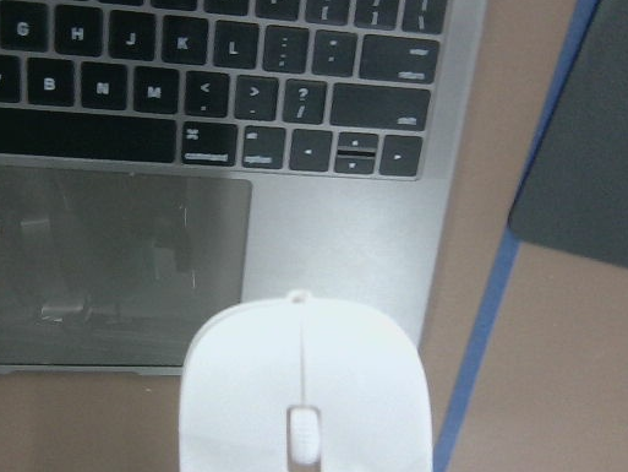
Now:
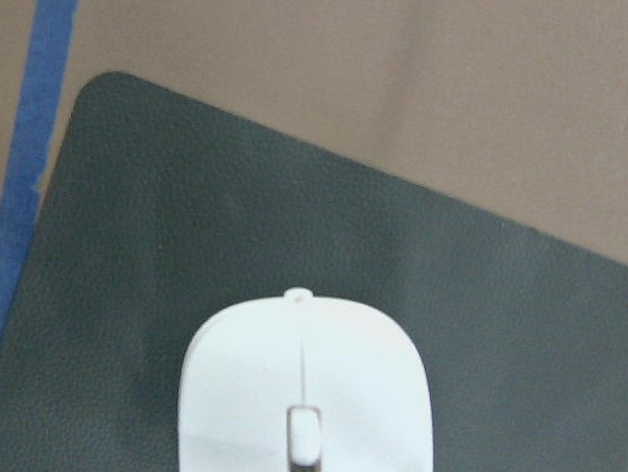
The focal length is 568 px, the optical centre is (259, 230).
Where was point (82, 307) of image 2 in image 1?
[626, 26]
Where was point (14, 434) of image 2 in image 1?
[571, 122]
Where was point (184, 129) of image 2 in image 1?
out of view
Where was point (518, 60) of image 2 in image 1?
out of view
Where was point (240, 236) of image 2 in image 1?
out of view
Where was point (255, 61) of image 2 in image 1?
out of view
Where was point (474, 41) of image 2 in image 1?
out of view
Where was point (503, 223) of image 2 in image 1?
out of view
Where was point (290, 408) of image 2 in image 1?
moved
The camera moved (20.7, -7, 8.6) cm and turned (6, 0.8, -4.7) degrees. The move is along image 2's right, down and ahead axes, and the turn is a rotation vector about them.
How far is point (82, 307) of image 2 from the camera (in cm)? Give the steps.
Same point in image 1: (626, 26)
Lens distortion: small
Without the rotation = (626, 26) rotated by (-6, -0.8, 4.7) degrees = (617, 121)
Parallax in x = 617 - 82 = 535 px
Pixels from centre = 617 - 259 = 358 px
Depth = (focal length * move right - pixels from centre * move ahead) / parallax = (568 * 20.7 - 358 * 8.6) / 535 = (11757.6 - 3078.8) / 535 = 8678.8 / 535 = 16.2 cm
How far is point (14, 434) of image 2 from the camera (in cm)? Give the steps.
Same point in image 1: (571, 122)
Lens distortion: small
Without the rotation = (571, 122) rotated by (-6, -0.8, 4.7) degrees = (562, 208)
Parallax in x = 562 - 14 = 548 px
Pixels from centre = 562 - 259 = 303 px
Depth = (focal length * move right - pixels from centre * move ahead) / parallax = (568 * 20.7 - 303 * 8.6) / 548 = (11757.6 - 2605.8) / 548 = 9151.8 / 548 = 16.7 cm
